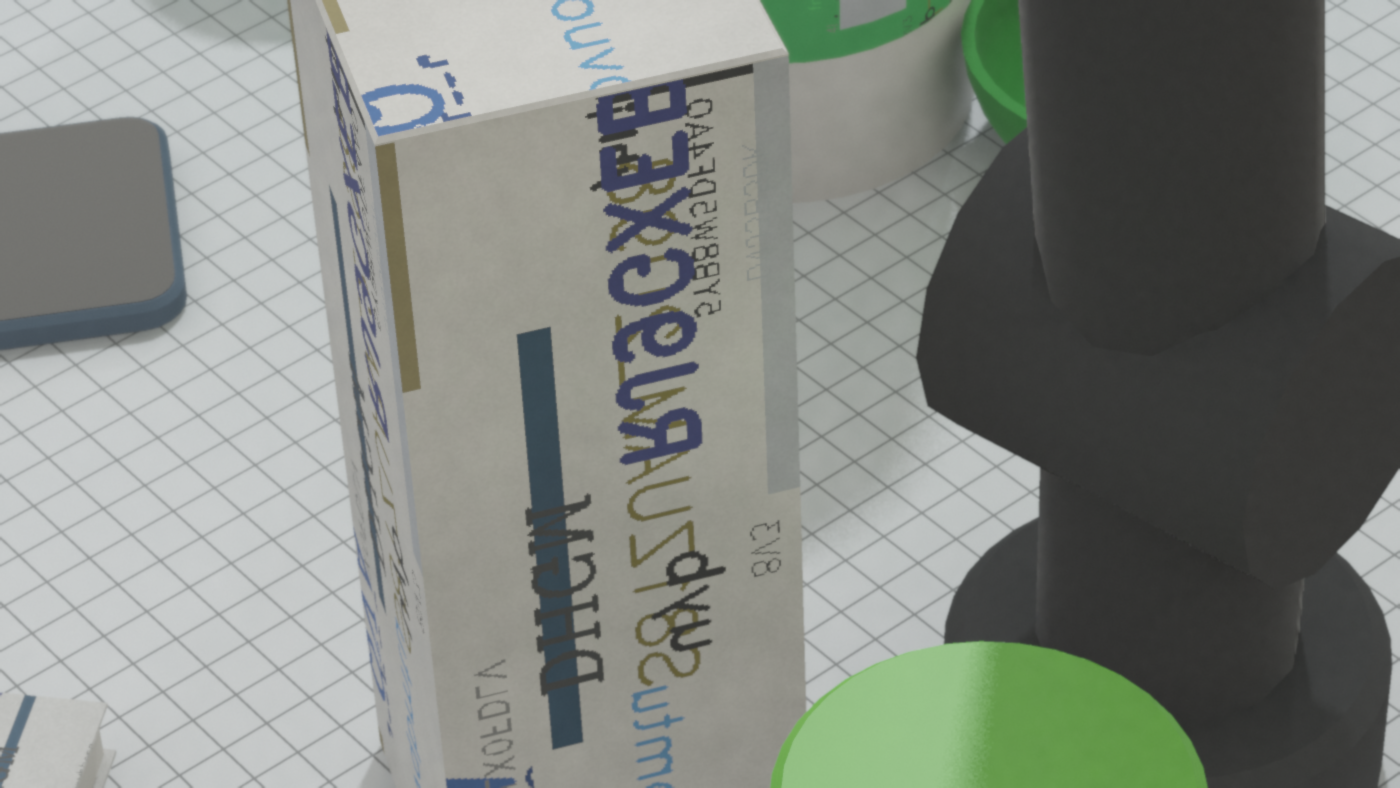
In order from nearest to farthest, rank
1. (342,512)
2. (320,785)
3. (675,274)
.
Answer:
(675,274) < (320,785) < (342,512)

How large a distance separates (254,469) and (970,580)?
169 mm

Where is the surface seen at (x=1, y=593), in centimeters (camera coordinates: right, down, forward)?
(-14.5, 4.1, 87.6)

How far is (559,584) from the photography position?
728mm

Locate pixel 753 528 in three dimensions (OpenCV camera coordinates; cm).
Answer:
(0.9, 2.3, 73.3)

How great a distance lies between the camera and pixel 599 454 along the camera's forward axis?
0.711 m

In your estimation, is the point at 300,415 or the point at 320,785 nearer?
the point at 320,785

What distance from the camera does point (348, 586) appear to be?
874mm

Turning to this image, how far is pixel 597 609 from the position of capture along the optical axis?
0.734m

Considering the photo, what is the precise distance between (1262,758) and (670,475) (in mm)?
136

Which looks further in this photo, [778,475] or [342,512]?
[342,512]

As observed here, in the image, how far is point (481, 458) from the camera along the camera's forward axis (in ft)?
2.307

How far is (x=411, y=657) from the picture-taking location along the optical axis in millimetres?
758

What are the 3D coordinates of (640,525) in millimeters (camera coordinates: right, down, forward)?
(-10, 23, 725)

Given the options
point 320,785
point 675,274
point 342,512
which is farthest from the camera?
point 342,512

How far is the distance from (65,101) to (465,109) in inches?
14.17

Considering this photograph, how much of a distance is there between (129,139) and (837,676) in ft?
0.763

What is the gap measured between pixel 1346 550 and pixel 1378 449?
117mm

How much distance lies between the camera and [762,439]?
720 millimetres

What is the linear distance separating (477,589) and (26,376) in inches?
9.23

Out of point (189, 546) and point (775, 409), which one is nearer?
point (775, 409)

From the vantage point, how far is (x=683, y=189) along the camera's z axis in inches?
26.73

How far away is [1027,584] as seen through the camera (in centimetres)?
81.7
